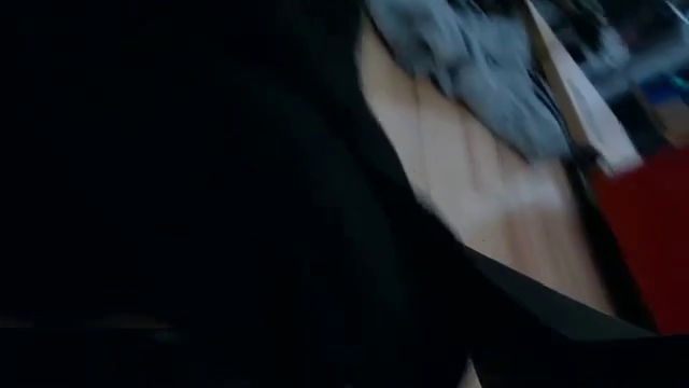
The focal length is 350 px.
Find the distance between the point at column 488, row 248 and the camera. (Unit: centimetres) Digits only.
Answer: 29.5
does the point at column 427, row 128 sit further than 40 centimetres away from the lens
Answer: No.
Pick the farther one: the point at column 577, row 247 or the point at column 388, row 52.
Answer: point at column 577, row 247
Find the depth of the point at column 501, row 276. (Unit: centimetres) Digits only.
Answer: 8.3
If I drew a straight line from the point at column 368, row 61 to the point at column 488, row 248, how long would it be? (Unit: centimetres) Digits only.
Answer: 18.6
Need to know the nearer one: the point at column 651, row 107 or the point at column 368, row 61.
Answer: point at column 368, row 61
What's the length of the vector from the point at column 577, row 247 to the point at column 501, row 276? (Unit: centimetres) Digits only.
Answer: 46.9
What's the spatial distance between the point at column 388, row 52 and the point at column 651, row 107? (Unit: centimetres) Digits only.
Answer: 409.3
